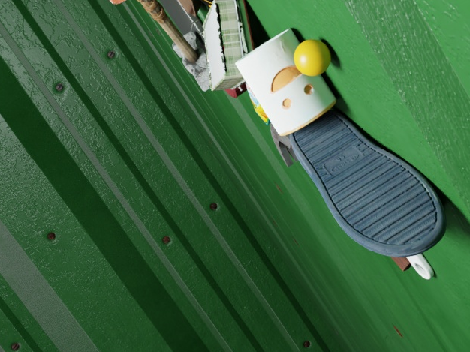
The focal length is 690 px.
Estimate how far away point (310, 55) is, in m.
0.730
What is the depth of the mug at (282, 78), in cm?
83.2
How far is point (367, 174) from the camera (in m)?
0.752
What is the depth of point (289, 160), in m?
1.016
